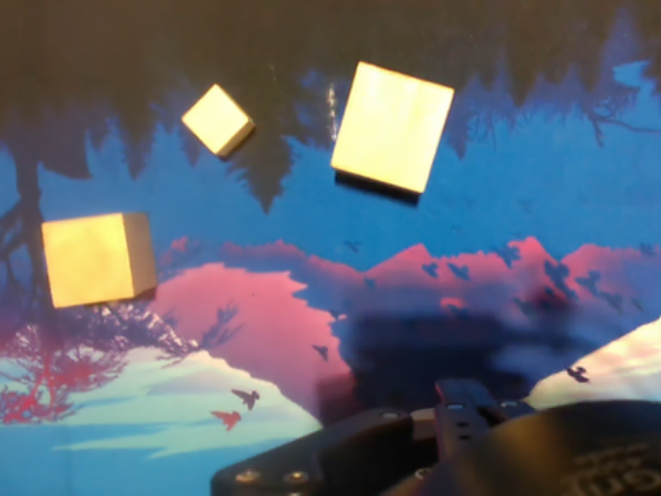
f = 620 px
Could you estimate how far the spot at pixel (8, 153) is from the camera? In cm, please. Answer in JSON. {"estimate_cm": 42.5}
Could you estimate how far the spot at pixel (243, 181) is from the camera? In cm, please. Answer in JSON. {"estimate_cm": 42.2}
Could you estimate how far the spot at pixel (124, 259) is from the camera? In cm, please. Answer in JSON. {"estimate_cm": 38.1}
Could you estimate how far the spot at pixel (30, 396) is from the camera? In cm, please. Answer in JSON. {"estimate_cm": 43.8}
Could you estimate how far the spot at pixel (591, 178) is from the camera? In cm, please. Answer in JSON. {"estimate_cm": 41.4}
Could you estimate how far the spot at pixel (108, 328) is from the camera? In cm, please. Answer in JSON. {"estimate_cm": 43.3}
